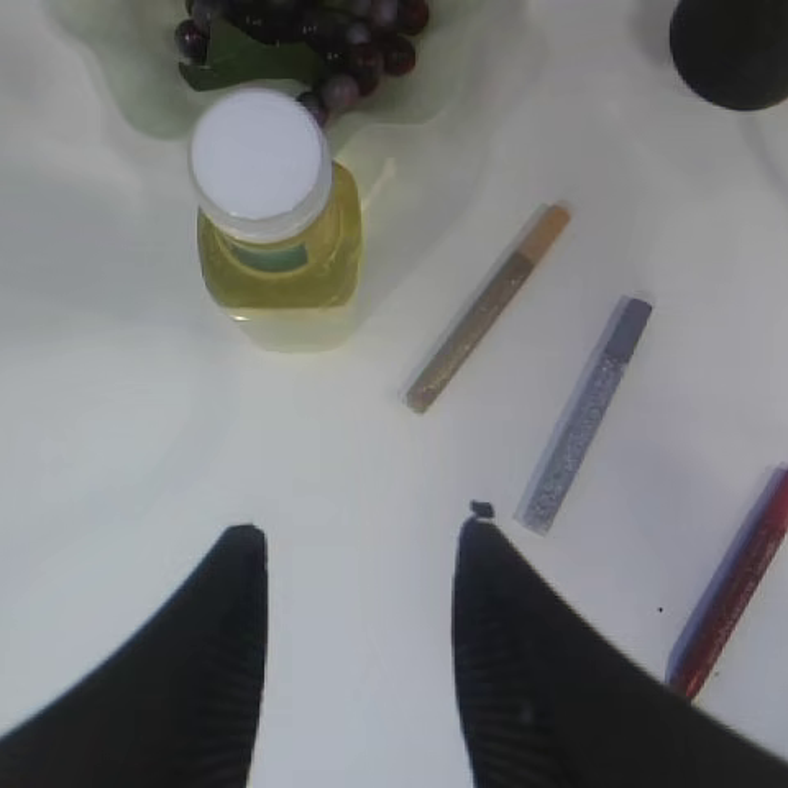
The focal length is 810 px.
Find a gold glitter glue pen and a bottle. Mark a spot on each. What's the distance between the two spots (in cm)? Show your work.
Gold glitter glue pen: at (536, 245), depth ≈ 42.1 cm
Bottle: at (281, 222), depth ≈ 23.0 cm
Gap across the image ≈ 11.9 cm
Depth gap = 42.1 - 23.0 = 19.1 cm
Distance = sqrt(gap across the image^2 + depth gap^2) = sqrt(11.9^2 + 19.1^2) = 22.5 cm
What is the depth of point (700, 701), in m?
0.405
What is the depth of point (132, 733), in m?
0.069
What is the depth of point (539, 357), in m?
0.422
